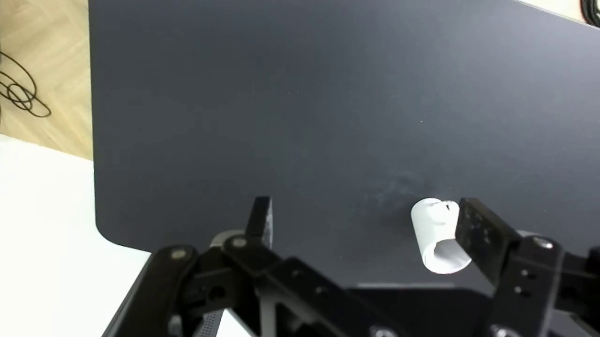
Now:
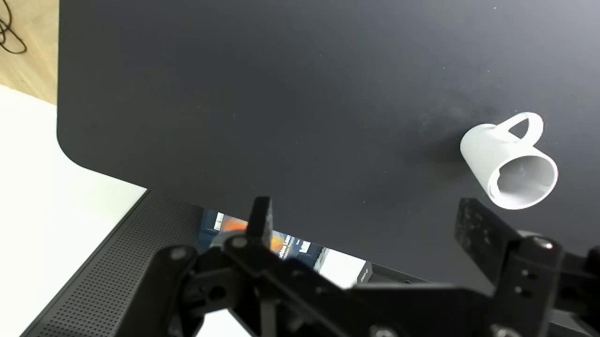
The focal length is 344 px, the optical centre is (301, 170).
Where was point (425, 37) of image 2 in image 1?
[371, 143]
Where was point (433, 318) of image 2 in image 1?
on the gripper
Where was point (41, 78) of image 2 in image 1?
[64, 136]
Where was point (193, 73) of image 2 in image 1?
[197, 176]
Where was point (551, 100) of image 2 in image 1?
[476, 179]
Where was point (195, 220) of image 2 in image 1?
hidden
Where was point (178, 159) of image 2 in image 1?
[191, 235]
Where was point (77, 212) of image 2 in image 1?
[108, 256]
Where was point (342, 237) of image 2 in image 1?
hidden
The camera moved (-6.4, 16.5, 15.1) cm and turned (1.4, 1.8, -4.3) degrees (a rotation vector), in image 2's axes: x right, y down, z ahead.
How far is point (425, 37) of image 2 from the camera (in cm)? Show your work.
Match in image 1: (371, 143)
Lens distortion: small
Without the rotation = (371, 143) rotated by (-1.4, -1.8, 4.3) degrees = (361, 156)
Parallax in y = 156 - 37 = 119 px
Pixels from centre = 156 - 170 = -14 px
Depth = (focal length * move down - pixels from centre * move ahead) / parallax = (344 * 16.5 - (-14) * 15.1) / 119 = (5676 - (-211.4)) / 119 = 5887.4 / 119 = 49.5 cm
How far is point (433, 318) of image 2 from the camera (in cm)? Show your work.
Match in image 1: it moves with the camera, so can't triangulate
Estimated depth ~ 8.4 cm
